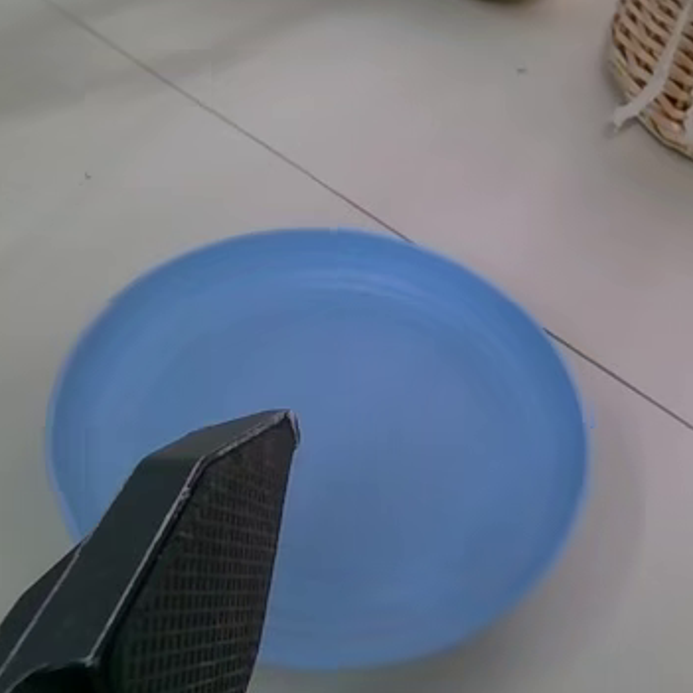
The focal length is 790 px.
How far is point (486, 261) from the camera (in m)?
0.39
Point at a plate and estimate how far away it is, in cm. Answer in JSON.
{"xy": [439, 464], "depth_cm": 29.5}
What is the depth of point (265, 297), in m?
0.33
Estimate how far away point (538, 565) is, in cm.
25.9
